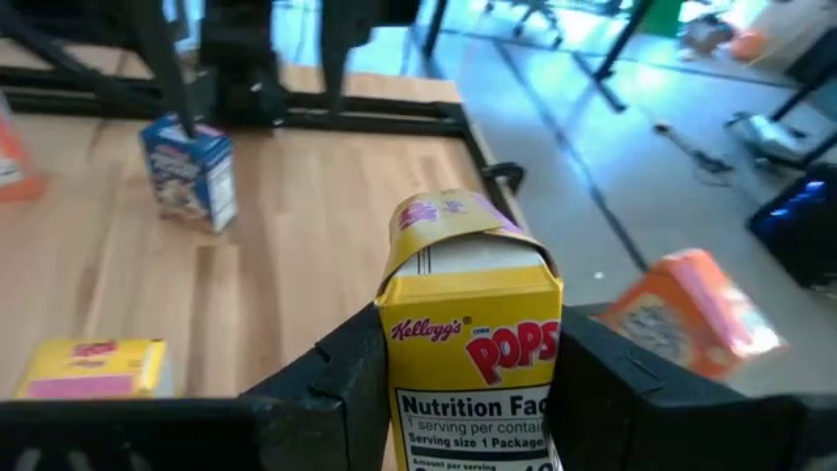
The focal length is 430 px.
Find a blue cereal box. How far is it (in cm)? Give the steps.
Pixel: (190, 162)
Endpoints: (151, 176), (232, 170)
Span in the image = √((232 - 151)² + (176 - 170)²) = 81 px
Physical span ≈ 8.5 cm
Depth = focal length × physical span / span in the image = 430 × 8.5 / 81 = 45.1 cm
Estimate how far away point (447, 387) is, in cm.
8.4
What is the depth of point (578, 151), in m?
2.543
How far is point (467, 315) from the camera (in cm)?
8.0
